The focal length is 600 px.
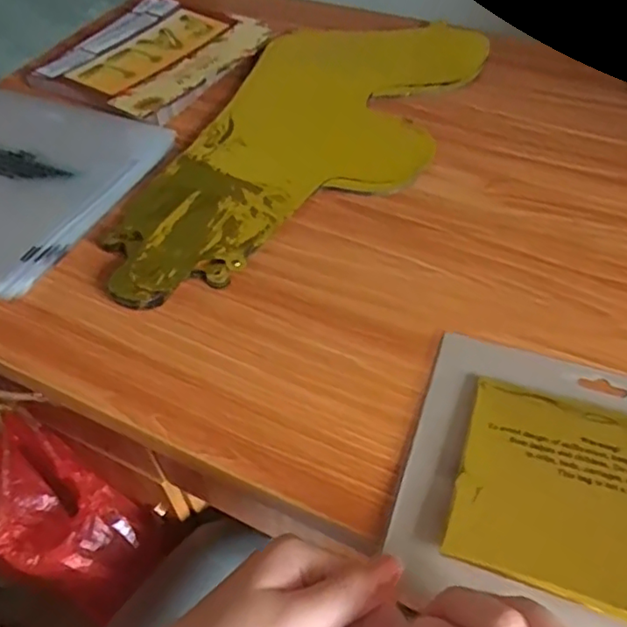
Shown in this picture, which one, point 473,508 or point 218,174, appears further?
point 218,174

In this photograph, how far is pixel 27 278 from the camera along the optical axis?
16.59 inches

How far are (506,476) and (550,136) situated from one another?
32.6 cm

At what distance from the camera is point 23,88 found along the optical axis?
573 millimetres

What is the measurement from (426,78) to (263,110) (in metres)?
0.161

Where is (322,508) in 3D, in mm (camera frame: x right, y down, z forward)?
(5, 103, 319)

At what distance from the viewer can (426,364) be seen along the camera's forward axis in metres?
0.372

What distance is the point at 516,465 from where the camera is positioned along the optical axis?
0.316 m

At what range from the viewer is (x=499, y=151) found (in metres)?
0.502

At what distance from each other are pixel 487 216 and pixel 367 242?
9.2 cm

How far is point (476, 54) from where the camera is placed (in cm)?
58.5

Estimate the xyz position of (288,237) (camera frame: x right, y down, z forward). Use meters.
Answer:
(-0.018, -0.056, 0.443)

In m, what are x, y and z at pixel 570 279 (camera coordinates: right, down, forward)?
(0.173, -0.023, 0.407)

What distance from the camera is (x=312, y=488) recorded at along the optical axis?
1.069ft

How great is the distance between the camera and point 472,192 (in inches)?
18.39

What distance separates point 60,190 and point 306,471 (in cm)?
32.3

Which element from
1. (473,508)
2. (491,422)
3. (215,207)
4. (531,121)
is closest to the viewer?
(473,508)

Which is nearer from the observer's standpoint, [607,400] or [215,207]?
[607,400]

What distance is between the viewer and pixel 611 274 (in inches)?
16.00

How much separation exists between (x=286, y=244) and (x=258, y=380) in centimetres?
11.4

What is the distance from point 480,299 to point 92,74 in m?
0.434

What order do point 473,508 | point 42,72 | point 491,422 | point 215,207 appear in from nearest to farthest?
point 473,508 < point 491,422 < point 215,207 < point 42,72

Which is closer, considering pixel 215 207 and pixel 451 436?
pixel 451 436
